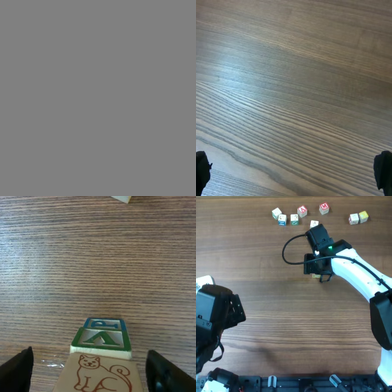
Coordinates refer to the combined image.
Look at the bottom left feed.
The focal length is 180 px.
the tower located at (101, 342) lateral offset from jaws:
right: 7 mm
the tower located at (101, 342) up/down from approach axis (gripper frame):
up: 8 mm
